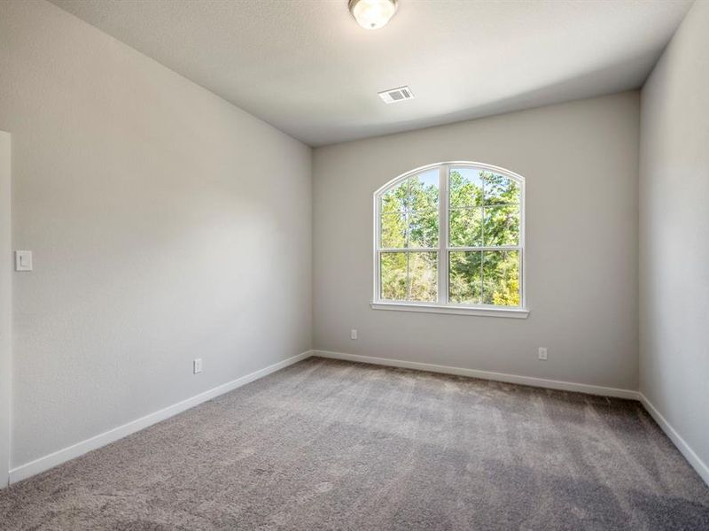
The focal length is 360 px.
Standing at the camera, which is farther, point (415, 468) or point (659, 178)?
point (659, 178)

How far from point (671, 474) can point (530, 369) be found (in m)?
1.64

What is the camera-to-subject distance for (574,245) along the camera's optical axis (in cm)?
367

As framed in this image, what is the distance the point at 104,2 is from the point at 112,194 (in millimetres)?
1203

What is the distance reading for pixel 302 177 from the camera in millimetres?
4839

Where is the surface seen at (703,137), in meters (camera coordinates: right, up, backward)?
(2.09, 0.77, -2.21)

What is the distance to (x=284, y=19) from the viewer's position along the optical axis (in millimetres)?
2376

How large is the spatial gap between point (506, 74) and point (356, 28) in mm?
1447

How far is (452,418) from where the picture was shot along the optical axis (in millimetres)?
3022

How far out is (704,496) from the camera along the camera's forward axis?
6.62 ft

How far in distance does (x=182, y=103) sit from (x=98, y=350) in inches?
83.3

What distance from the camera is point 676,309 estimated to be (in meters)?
2.61

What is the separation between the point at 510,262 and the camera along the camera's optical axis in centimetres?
401

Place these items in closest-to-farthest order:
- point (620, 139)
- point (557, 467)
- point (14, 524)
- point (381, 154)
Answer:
1. point (14, 524)
2. point (557, 467)
3. point (620, 139)
4. point (381, 154)

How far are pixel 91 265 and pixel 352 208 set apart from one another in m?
3.06

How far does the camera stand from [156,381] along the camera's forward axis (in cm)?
285

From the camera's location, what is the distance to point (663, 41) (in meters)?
2.67

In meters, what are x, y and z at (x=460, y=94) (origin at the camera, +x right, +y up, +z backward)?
(1.01, 1.65, -3.48)

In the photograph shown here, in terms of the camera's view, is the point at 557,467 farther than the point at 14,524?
Yes

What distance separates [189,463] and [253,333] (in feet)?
5.68

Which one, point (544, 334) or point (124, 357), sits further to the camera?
point (544, 334)

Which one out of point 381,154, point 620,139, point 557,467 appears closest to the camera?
point 557,467

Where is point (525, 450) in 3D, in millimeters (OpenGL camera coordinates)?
(1167, -1276, -2495)
